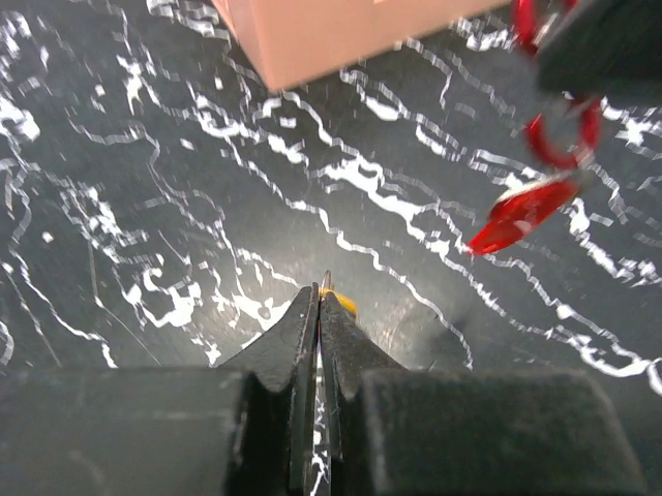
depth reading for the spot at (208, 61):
30.9 cm
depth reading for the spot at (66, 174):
26.5 cm
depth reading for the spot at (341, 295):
21.5 cm
